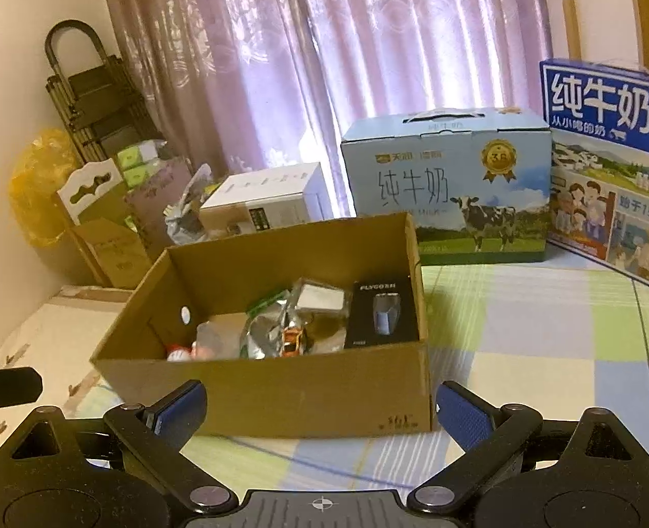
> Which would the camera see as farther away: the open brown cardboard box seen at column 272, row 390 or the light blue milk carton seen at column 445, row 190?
The light blue milk carton
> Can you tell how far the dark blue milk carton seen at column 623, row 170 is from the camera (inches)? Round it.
14 in
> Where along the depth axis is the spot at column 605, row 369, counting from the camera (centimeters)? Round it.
33 cm
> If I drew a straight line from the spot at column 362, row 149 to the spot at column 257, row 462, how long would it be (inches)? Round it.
15 in
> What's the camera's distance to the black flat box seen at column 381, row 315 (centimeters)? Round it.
42 cm
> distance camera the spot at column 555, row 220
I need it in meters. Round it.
0.50 m
